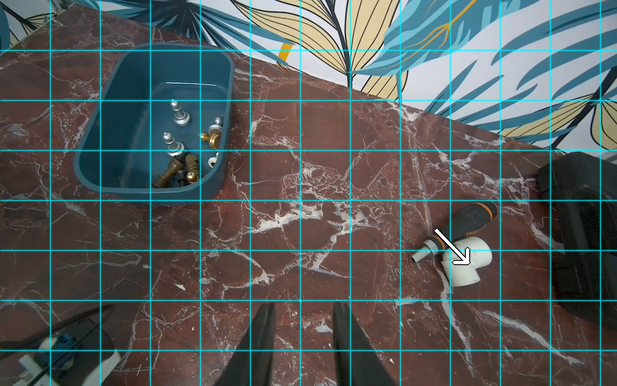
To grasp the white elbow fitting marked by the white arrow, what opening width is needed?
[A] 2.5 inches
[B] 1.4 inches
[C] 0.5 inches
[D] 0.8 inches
[A]
